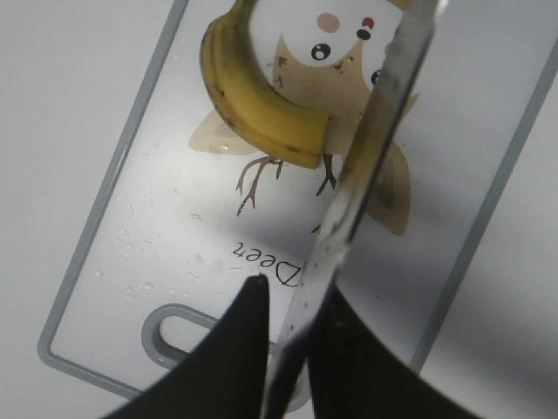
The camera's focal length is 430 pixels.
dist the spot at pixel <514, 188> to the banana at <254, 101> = 16.8 cm
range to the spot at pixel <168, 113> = 25.8 cm
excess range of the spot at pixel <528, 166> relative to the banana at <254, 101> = 3.5 cm
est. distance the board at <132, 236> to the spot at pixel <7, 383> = 12.8 cm
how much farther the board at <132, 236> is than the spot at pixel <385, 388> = 19.6 cm
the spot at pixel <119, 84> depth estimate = 26.0 cm
